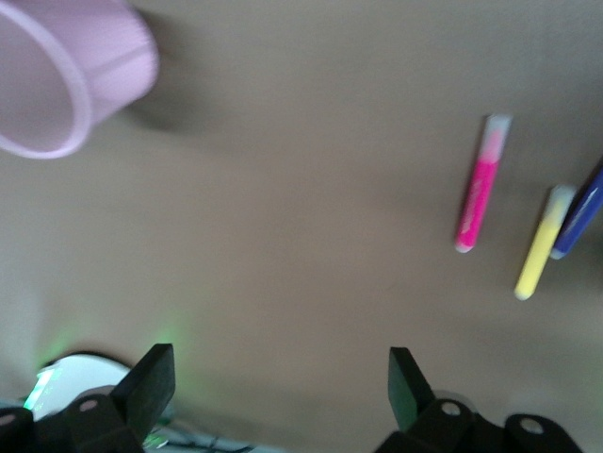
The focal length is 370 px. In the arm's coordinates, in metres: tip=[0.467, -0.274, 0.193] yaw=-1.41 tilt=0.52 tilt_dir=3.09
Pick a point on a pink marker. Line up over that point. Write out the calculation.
Pink marker: at (499, 123)
Spot straight below the gripper: (318, 173)
Gap right in the picture ≈ 0.140 m
Gap up in the picture ≈ 0.052 m
Picture right, in the arm's axes = (cos(yaw), sin(yaw)) = (cos(-1.41), sin(-1.41)) = (0.160, -0.987)
Picture up, in the arm's axes = (-sin(yaw), cos(yaw)) = (0.987, 0.160)
Move = gap right × picture right + gap up × picture up = 0.140 × (0.160, -0.987) + 0.052 × (0.987, 0.160) = (0.074, -0.130) m
Goal = tip + move = (0.467, -0.274) + (0.074, -0.130) = (0.541, -0.404) m
Distance to move = √(0.074² + (-0.130)²) = 0.150 m
Lined up before the move (within 0.02 m)? 0.150 ≥ 0.02, so no
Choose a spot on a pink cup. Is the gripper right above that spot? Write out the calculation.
Pink cup: at (80, 58)
Spot straight below the gripper: (318, 173)
Gap right in the picture ≈ -0.127 m
Gap up in the picture ≈ 0.111 m
Picture right, in the arm's axes = (cos(yaw), sin(yaw)) = (cos(-1.41), sin(-1.41)) = (0.160, -0.987)
Picture up, in the arm's axes = (-sin(yaw), cos(yaw)) = (0.987, 0.160)
Move = gap right × picture right + gap up × picture up = -0.127 × (0.160, -0.987) + 0.111 × (0.987, 0.160) = (0.089, 0.143) m
Goal = tip + move = (0.467, -0.274) + (0.089, 0.143) = (0.556, -0.131) m
Distance to move = √(0.089² + 0.143²) = 0.168 m
Lined up (within 0.02 m)? 0.168 ≥ 0.02, so no
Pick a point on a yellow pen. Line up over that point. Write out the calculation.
Yellow pen: at (562, 193)
Spot straight below the gripper: (318, 173)
Gap right in the picture ≈ 0.209 m
Gap up in the picture ≈ -0.009 m
Picture right, in the arm's axes = (cos(yaw), sin(yaw)) = (cos(-1.41), sin(-1.41)) = (0.160, -0.987)
Picture up, in the arm's axes = (-sin(yaw), cos(yaw)) = (0.987, 0.160)
Move = gap right × picture right + gap up × picture up = 0.209 × (0.160, -0.987) + (-0.009) × (0.987, 0.160) = (0.025, -0.208) m
Goal = tip + move = (0.467, -0.274) + (0.025, -0.208) = (0.492, -0.482) m
Distance to move = √(0.025² + (-0.208)²) = 0.209 m
Lined up before the move (within 0.02 m)? 0.209 ≥ 0.02, so no
